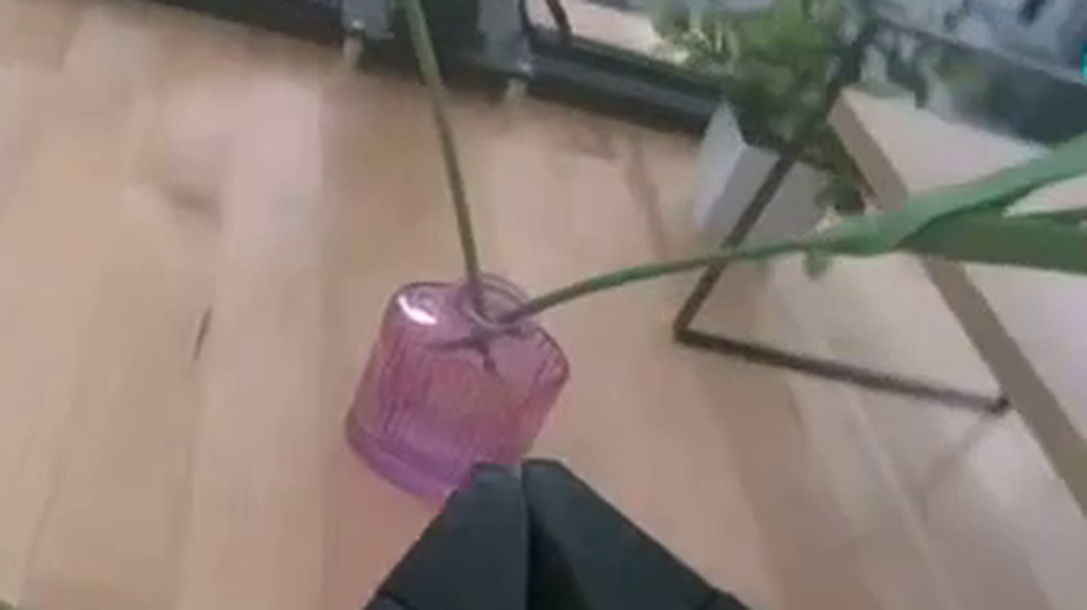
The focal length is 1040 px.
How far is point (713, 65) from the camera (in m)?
0.557
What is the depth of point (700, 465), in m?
0.451
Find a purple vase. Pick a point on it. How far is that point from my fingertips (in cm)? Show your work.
Where the fingertips would meet: pixel (515, 519), depth ≈ 10.9 cm
Purple vase: pixel (465, 379), depth ≈ 35.6 cm
Ahead = object depth − fingertip depth = 35.6 − 10.9 = 24.7 cm
Right of the fingertips ≈ 0.7 cm
Down from the fingertips ≈ -0.6 cm
Total distance = √(ahead² + right² + down²) = √(24.7² + 0.7² + (-0.6)²) = 24.7 cm
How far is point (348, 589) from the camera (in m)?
0.348
